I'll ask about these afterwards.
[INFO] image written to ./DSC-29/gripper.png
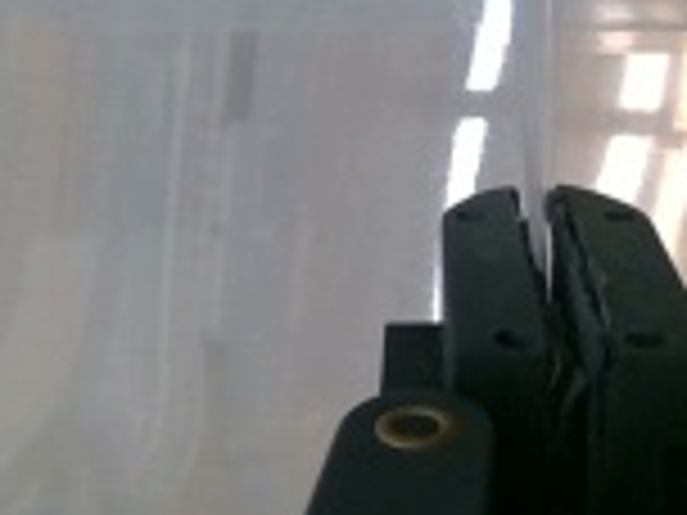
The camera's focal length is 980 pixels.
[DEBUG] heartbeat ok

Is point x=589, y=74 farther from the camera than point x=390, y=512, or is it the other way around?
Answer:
point x=589, y=74
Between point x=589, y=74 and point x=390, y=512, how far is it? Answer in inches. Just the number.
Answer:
9.5
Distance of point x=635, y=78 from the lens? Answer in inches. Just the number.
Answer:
11.0
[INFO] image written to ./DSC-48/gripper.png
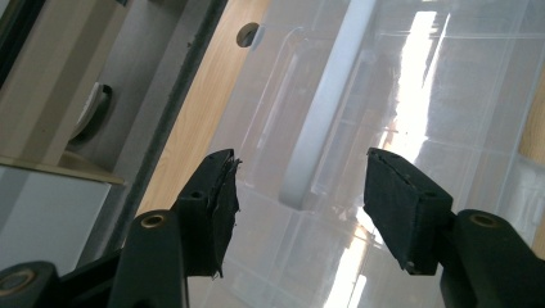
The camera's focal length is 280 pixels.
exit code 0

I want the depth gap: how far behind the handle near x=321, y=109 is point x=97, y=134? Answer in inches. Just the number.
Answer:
62.3
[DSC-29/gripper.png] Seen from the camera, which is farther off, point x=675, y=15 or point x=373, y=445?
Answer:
point x=675, y=15
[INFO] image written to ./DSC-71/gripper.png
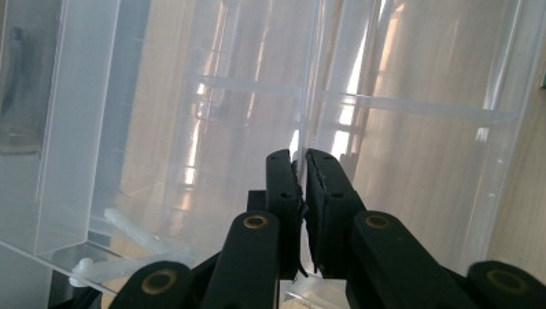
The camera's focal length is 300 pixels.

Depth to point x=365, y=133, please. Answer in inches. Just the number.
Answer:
10.9
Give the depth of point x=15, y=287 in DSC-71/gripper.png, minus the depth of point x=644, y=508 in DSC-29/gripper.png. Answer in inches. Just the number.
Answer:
42.5
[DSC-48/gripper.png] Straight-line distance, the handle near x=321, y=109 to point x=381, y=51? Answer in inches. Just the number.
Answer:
11.3
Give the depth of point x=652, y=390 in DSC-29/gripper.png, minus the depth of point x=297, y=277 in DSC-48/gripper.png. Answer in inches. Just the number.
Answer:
-10.1
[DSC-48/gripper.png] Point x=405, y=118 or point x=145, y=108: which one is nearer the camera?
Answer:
point x=405, y=118
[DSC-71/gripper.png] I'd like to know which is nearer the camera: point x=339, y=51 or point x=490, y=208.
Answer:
point x=490, y=208
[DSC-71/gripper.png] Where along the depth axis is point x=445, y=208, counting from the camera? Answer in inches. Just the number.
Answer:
9.9
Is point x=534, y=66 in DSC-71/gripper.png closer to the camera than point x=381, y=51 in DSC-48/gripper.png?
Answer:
yep
